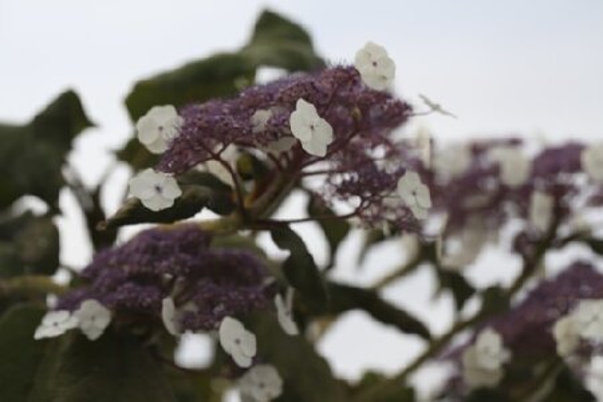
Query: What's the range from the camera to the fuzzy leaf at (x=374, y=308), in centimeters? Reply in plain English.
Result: In this image, the depth of the fuzzy leaf at (x=374, y=308) is roughly 111.8 cm.
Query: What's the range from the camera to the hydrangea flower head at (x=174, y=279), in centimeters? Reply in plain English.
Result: In this image, the depth of the hydrangea flower head at (x=174, y=279) is roughly 94.8 cm.
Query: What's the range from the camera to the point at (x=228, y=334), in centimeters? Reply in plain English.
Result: In this image, the depth of the point at (x=228, y=334) is roughly 92.1 cm.
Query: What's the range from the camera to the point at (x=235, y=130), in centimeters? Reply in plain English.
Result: In this image, the depth of the point at (x=235, y=130) is roughly 86.6 cm.
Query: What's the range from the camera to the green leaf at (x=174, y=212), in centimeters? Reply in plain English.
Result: In this image, the depth of the green leaf at (x=174, y=212) is roughly 89.2 cm.
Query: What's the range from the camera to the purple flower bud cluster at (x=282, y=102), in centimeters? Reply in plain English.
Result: In this image, the depth of the purple flower bud cluster at (x=282, y=102) is roughly 87.2 cm.
